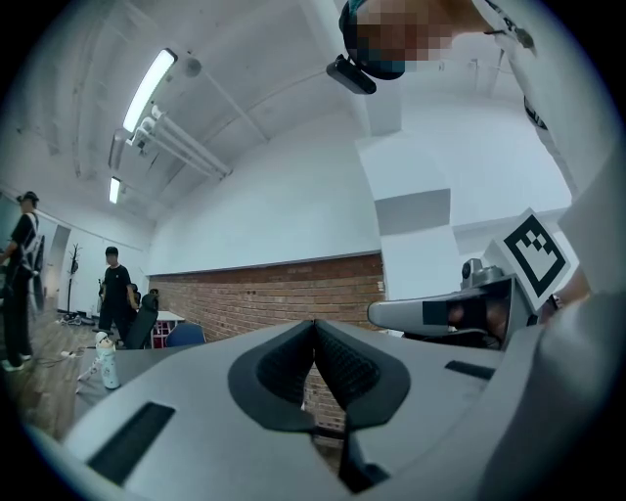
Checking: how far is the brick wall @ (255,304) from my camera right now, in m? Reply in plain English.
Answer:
Its depth is about 1.27 m.
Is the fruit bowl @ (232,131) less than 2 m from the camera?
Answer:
I'd need a view that shows the fruit bowl, and this one doesn't.
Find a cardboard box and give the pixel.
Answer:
No cardboard box in view, so I can't say.
